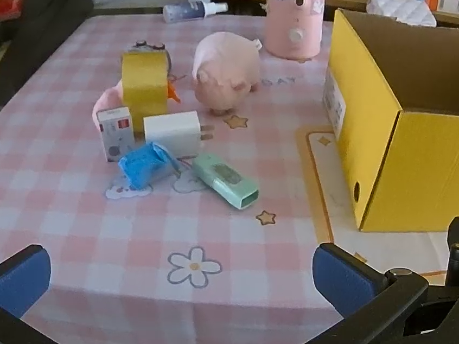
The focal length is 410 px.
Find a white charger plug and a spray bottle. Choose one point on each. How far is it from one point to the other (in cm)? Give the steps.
White charger plug: at (173, 134), depth ~ 37.9 cm
Spray bottle: at (195, 11), depth ~ 71.2 cm
Gap in the image plane ~ 24.2 cm
Depth gap = 71.2 - 37.9 = 33.3 cm
Distance = sqrt(gap in the image plane**2 + depth gap**2) = sqrt(24.2**2 + 33.3**2) = 41.2 cm
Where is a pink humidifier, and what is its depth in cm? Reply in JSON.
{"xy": [295, 1], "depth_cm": 52.4}
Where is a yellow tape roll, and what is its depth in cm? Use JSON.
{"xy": [145, 85], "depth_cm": 38.0}
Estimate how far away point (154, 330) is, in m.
0.290
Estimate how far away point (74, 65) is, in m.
0.593
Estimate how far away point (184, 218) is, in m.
0.341
